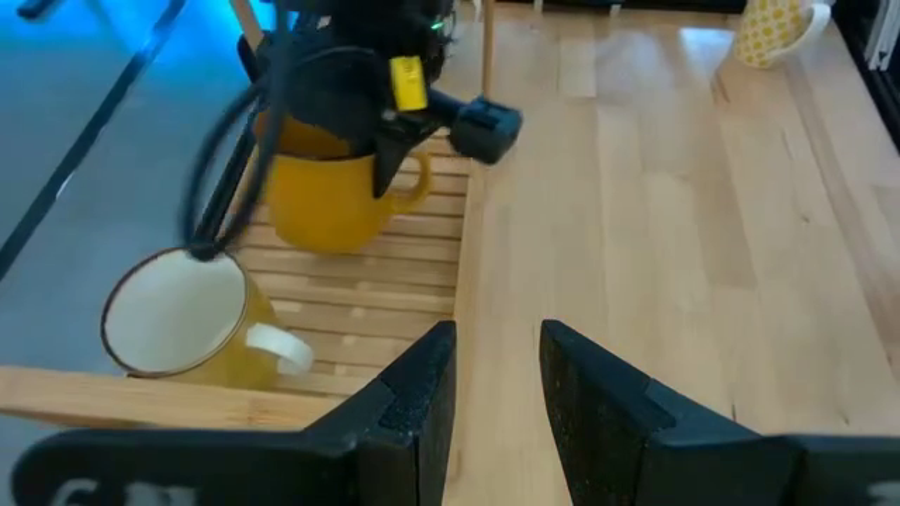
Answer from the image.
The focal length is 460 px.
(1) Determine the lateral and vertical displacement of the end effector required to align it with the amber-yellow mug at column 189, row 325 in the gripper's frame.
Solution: left by 18.4 cm, then down by 8.7 cm
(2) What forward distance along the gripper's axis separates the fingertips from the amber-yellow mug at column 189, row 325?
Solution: 16.6 cm
